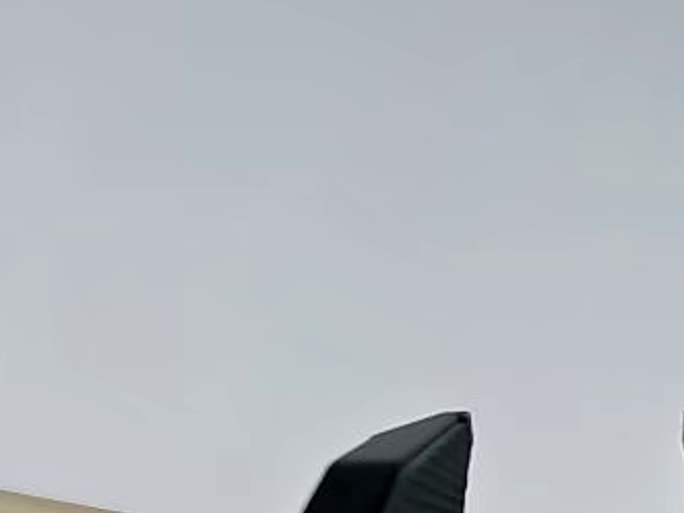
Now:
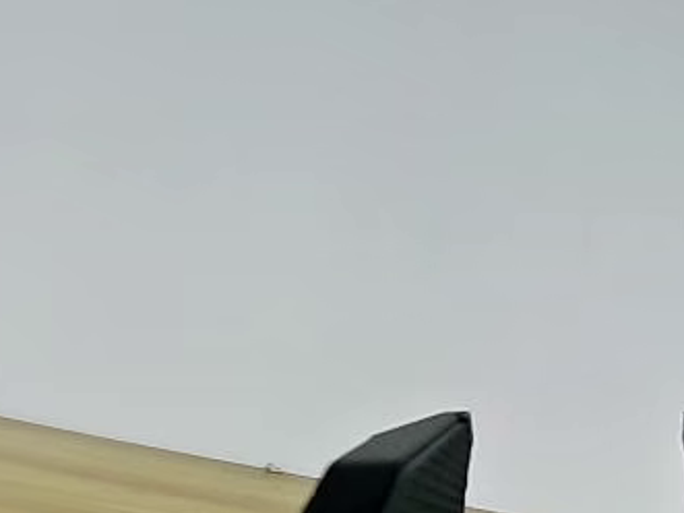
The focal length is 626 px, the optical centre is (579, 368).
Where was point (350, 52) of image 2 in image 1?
[311, 117]
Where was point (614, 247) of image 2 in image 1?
[571, 305]
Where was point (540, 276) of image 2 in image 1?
[498, 333]
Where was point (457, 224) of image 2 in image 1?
[416, 283]
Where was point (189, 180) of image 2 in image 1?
[144, 239]
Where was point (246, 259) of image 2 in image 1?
[201, 317]
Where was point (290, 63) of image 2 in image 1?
[251, 126]
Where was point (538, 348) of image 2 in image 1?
[496, 404]
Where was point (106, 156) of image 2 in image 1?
[59, 213]
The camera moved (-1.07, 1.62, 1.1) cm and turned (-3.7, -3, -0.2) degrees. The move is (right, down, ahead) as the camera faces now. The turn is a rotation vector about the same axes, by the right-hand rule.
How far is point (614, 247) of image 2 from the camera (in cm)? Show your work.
Match in image 1: (571, 305)
Lens distortion: small
Corrected for the turn = (571, 305) rotated by (3.7, 3, 0.2) degrees = (604, 264)
Disparity in y = 264 - 247 = 17 px
Pixels from centre = 264 - 368 = -104 px
Depth = (focal length · move down - pixels from centre · move ahead) / disparity = (626 · 1.62 - (-104) · 1.1) / 17 = (1014.12 - (-114.4)) / 17 = 1128.52 / 17 = 66.4 cm
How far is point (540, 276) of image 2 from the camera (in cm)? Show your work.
Match in image 1: (498, 333)
Lens distortion: small
Corrected for the turn = (498, 333) rotated by (3.7, 3, 0.2) degrees = (531, 292)
Disparity in y = 292 - 276 = 16 px
Pixels from centre = 292 - 368 = -76 px
Depth = (focal length · move down - pixels from centre · move ahead) / disparity = (626 · 1.62 - (-76) · 1.1) / 16 = (1014.12 - (-83.6)) / 16 = 1097.72 / 16 = 68.6 cm
